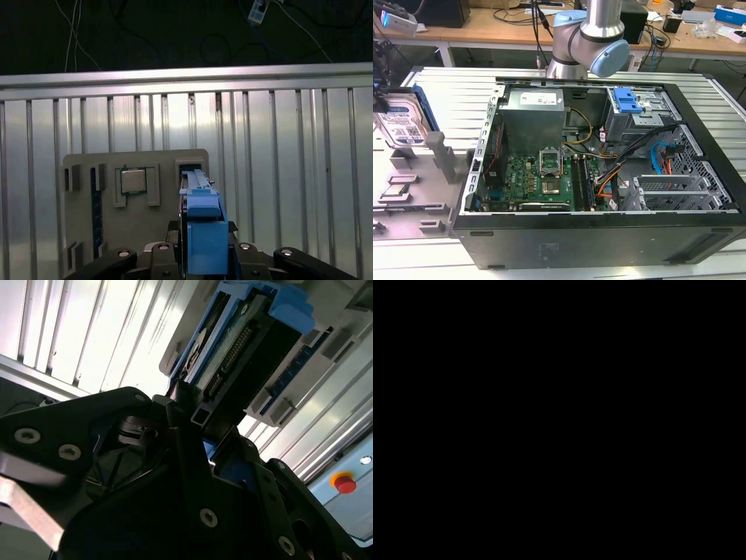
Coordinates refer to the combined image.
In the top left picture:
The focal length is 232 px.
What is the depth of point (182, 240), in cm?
12.6
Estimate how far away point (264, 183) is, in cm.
34.2
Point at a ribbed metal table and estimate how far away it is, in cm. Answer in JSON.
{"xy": [291, 174], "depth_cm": 34.3}
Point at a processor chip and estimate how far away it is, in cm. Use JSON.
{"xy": [133, 181], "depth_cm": 32.0}
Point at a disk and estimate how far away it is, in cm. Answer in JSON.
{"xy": [203, 228], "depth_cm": 11.8}
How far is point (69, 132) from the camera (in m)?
0.340
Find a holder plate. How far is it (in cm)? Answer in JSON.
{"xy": [87, 233], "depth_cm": 32.6}
